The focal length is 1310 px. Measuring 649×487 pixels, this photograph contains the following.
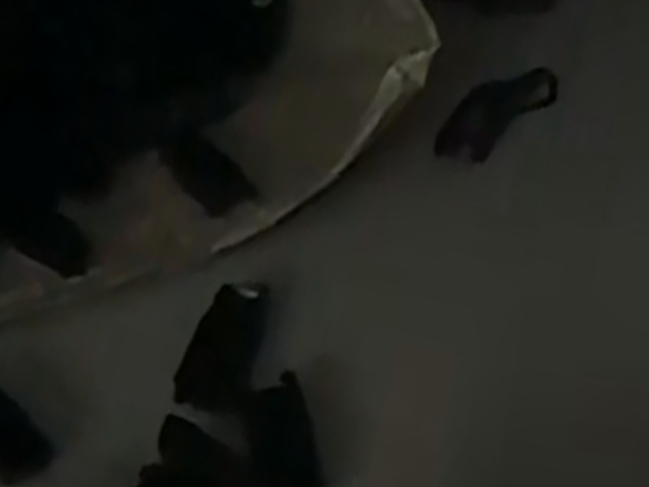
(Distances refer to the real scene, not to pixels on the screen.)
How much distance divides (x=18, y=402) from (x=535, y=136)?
0.30m

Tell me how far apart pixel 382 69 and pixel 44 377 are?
220mm

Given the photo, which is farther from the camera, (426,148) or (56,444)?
(426,148)

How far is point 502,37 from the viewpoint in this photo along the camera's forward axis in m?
0.76

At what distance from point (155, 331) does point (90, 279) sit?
5.7 cm

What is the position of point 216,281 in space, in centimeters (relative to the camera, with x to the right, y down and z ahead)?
(-4.3, 1.5, 52.2)

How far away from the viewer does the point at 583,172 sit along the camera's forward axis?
0.67 metres

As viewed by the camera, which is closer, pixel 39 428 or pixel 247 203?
pixel 39 428

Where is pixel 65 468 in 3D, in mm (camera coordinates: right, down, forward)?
(-89, 77, 448)

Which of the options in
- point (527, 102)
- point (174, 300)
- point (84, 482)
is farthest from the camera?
point (527, 102)

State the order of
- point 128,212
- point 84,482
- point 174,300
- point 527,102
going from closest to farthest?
1. point 84,482
2. point 174,300
3. point 128,212
4. point 527,102

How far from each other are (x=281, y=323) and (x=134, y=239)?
89 mm

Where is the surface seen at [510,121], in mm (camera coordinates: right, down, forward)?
(90, -59, 641)

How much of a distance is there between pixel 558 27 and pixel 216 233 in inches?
11.79

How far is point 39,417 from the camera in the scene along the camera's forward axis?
46.5cm

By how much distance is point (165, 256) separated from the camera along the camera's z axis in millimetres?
546

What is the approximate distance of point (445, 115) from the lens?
2.023 feet

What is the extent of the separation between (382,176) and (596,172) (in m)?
0.12

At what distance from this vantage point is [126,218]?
0.57 m

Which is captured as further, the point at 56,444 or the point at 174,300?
the point at 174,300

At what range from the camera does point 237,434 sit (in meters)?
0.44

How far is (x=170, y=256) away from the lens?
546 mm

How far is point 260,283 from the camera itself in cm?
52.2
